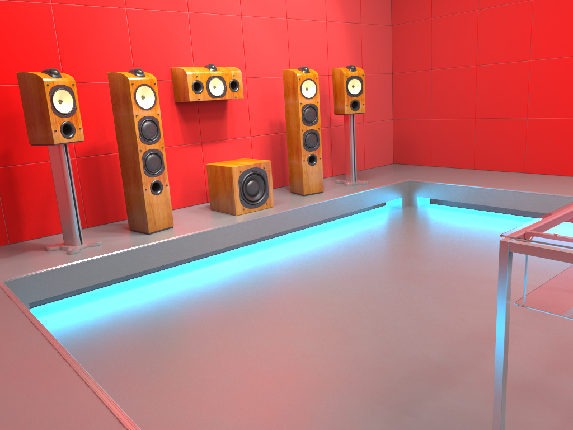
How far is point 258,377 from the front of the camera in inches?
77.1

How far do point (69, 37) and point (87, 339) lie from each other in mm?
2046

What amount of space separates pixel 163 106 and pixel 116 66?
444 millimetres

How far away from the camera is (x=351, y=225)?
4116 millimetres

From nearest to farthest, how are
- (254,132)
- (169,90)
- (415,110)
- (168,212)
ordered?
1. (168,212)
2. (169,90)
3. (254,132)
4. (415,110)

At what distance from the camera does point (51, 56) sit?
3.24 metres

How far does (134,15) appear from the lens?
3.55m

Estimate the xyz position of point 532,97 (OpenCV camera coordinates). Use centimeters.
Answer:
(219, -104, 441)

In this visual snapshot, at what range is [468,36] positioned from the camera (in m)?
4.75

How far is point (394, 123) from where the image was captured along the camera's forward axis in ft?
18.3

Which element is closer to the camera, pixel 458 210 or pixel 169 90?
pixel 169 90

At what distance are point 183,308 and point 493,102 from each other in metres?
3.58

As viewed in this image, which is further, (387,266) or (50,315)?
(387,266)

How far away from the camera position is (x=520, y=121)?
178 inches

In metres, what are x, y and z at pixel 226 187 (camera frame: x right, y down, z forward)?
(-0.44, -0.20, 3.65)

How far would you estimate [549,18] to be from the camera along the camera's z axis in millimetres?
4185

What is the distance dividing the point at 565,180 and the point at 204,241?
3056mm

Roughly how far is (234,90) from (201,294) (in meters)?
1.78

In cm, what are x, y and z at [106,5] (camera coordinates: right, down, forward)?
(-124, -144, 342)

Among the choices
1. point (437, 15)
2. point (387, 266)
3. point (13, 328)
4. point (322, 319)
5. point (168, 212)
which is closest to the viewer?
point (13, 328)

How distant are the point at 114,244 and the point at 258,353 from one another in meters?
1.37

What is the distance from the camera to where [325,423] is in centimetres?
166

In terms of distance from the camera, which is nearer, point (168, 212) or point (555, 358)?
point (555, 358)
